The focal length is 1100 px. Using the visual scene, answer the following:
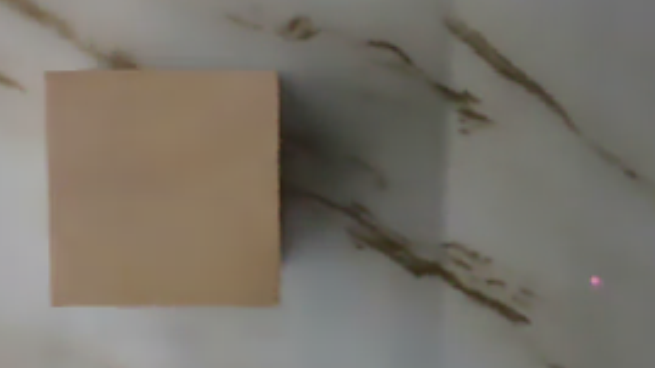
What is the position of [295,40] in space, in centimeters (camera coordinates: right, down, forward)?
(-0.9, -4.2, 31.9)

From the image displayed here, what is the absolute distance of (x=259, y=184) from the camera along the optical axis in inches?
10.42

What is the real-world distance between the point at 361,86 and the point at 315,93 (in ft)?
0.044

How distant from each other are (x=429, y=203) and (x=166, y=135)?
96 mm

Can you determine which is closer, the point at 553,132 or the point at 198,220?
the point at 198,220

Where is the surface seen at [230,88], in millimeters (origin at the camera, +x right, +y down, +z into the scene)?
(-23, -23, 262)

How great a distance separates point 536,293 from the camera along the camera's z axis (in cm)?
33.1

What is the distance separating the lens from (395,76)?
322 mm

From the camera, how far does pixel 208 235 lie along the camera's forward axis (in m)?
0.266

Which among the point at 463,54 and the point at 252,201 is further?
the point at 463,54

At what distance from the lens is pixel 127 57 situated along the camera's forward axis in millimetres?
317

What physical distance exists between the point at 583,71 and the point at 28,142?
0.162 meters

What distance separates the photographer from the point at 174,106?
10.28 inches

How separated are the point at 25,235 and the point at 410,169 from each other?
115mm

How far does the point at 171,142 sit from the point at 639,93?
0.466 ft

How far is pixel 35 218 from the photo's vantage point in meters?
0.320

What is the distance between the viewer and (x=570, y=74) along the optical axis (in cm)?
32.5

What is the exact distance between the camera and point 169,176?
0.263 meters

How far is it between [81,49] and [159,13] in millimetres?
25

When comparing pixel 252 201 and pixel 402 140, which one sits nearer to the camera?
pixel 252 201

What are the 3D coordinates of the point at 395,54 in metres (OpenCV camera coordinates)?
(0.020, -0.037, 0.322)
